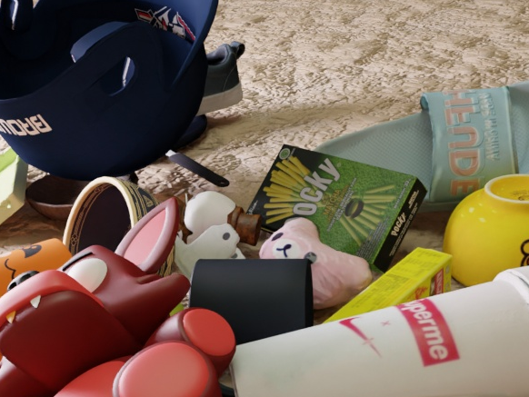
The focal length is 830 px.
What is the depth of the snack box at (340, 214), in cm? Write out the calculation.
Endpoints: (265, 175), (409, 227)
True size ≈ 13.3 cm
Size in pixels = √((409 - 265)² + (227 - 175)²) = 153 px
Distance from the camera = focal length · true size / size in pixels = 830 · 13.3 / 153 = 72.2 cm
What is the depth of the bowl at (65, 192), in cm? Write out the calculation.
Endpoints: (28, 185), (135, 184)
True size ≈ 11.0 cm
Size in pixels = √((135 - 28)² + (185 - 184)²) = 107 px
Distance from the camera = focal length · true size / size in pixels = 830 · 11.0 / 107 = 85.3 cm
